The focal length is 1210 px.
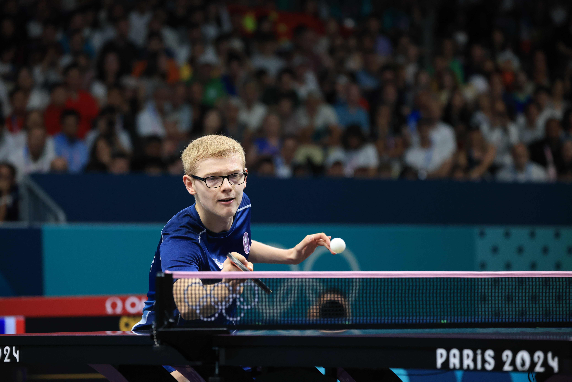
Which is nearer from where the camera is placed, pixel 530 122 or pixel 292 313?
pixel 292 313

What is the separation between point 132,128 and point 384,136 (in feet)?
12.6

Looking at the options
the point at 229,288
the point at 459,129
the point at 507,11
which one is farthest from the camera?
the point at 507,11

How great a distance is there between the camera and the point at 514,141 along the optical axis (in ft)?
59.7

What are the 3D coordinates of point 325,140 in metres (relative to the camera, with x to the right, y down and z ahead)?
(0.54, -0.69, 16.42)

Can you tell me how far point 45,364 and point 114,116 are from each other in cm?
628

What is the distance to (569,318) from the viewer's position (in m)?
5.43

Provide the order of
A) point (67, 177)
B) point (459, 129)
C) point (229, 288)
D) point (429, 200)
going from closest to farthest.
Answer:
point (229, 288) → point (67, 177) → point (429, 200) → point (459, 129)

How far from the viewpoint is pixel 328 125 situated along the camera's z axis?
16859 millimetres

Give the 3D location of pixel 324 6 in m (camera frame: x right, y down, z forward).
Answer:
(0.73, -3.48, 22.83)

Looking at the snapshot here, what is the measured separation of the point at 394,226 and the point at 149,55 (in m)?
4.65

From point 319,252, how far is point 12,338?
8361mm

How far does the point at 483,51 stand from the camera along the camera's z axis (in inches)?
829

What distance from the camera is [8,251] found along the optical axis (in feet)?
38.7

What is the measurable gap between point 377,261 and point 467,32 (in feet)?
31.2

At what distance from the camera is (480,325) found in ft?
16.9

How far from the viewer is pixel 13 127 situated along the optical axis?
1475cm

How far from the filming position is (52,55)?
634 inches

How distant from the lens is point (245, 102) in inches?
658

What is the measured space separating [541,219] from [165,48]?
5.93 metres

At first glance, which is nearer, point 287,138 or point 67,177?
point 67,177

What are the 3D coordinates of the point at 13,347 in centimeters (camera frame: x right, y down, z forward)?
(-114, 65, 505)

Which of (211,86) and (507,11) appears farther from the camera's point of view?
(507,11)
